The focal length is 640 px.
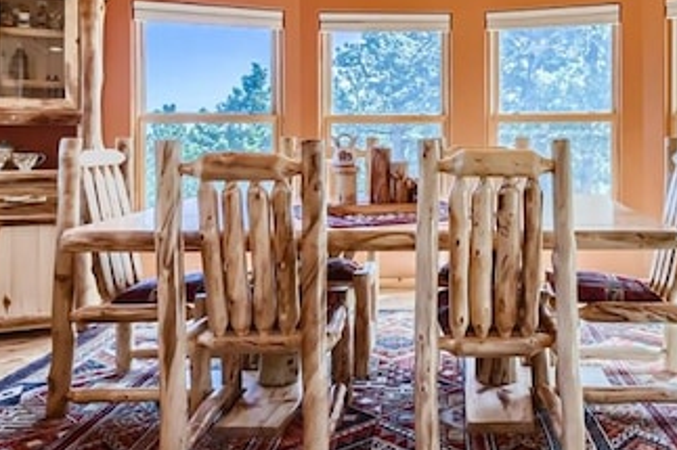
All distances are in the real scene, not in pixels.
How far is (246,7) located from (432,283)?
3056 millimetres

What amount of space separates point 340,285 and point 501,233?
948 millimetres

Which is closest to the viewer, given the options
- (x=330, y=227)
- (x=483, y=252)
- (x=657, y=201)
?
(x=483, y=252)

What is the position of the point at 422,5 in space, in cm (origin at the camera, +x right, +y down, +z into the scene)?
(58, -152, 428)

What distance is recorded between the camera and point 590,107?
4061 millimetres

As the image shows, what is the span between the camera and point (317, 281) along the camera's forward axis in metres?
2.05

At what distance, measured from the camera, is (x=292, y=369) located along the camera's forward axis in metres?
2.77

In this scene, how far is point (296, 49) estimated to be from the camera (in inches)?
175

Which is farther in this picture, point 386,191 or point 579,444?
point 386,191

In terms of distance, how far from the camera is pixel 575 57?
4049 millimetres

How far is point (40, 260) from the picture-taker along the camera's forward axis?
152 inches

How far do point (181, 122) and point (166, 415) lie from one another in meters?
2.64

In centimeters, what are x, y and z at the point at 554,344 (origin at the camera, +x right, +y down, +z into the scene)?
(68, 37, 198)

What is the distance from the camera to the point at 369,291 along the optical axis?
2.96m

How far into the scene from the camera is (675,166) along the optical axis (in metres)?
2.53

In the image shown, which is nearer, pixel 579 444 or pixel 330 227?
pixel 579 444

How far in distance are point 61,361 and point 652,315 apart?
7.14 ft

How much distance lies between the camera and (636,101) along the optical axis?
153 inches

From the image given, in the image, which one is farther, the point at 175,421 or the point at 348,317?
the point at 348,317

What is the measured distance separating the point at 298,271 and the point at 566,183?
0.88 m

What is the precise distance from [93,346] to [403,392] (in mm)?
1742

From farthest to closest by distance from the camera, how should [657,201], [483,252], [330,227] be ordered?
[657,201] → [330,227] → [483,252]

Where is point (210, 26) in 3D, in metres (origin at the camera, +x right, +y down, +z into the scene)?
(-0.82, -1.33, 4.39)
